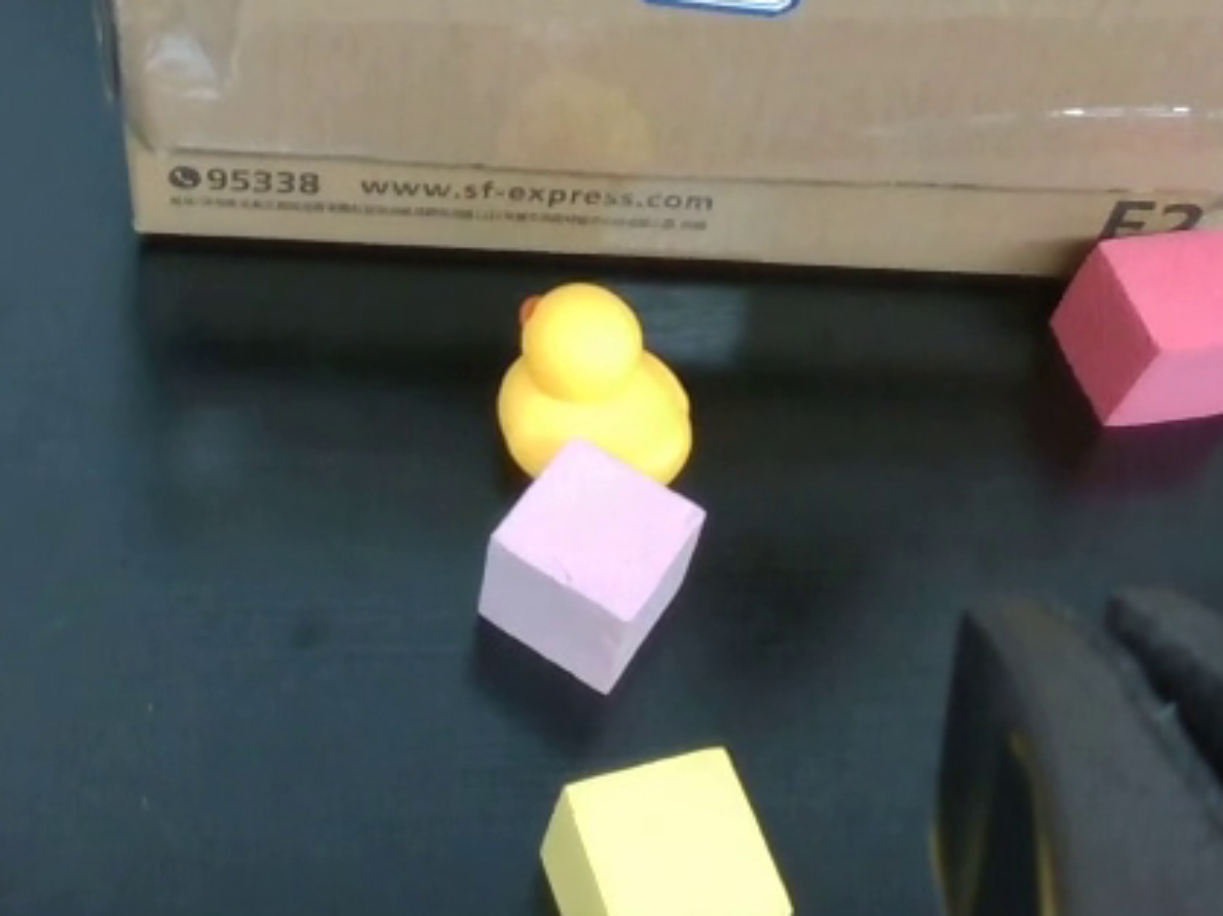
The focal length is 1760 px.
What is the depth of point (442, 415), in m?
0.467
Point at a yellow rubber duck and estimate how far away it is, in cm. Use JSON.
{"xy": [591, 386], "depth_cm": 43.8}
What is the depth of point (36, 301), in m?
0.486
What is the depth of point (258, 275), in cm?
49.6
